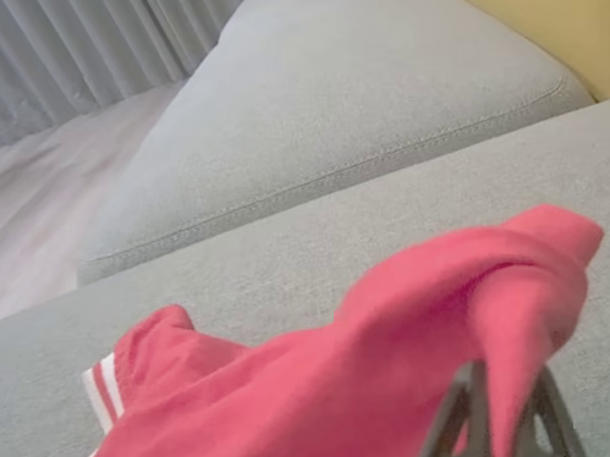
camera to the spot at (175, 62) distance pls

About 381.0 cm.

delta depth the spot at (75, 92) vs the spot at (355, 237)?

About 355.0 cm.

Check which of the spot at (230, 323) and the spot at (196, 166) is farther from the camera.

The spot at (196, 166).

Who is nearer to the camera, the spot at (179, 436) or the spot at (329, 14)?

The spot at (179, 436).

Estimate how far the spot at (230, 323) lies from the spot at (75, 92) in the physical scene.

About 383.5 cm.

So how far is the spot at (196, 166) from the spot at (175, 62)?

About 326.3 cm.

